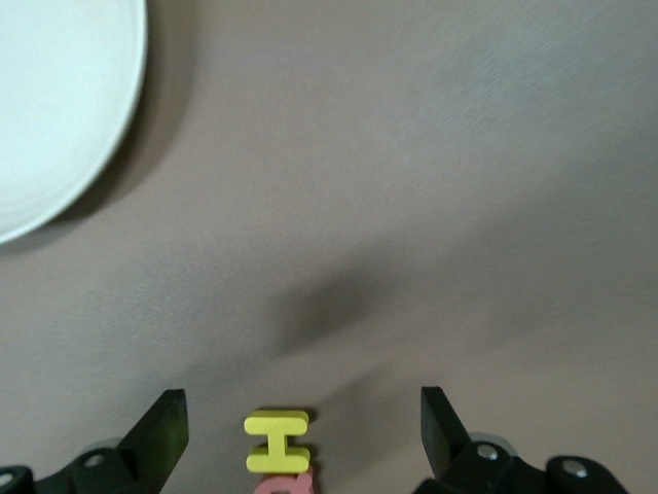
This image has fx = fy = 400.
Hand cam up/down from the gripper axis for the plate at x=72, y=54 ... up
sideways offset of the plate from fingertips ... 11cm left
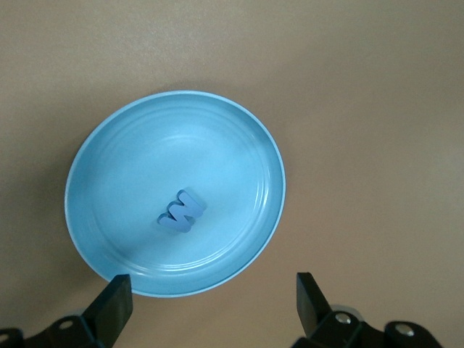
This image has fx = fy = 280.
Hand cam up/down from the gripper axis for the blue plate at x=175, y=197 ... up
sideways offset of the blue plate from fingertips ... 4cm left
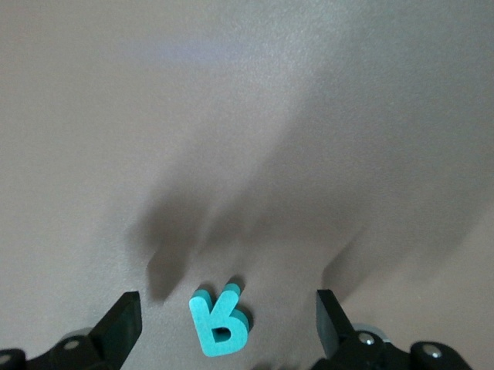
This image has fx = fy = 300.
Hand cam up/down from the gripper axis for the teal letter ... down
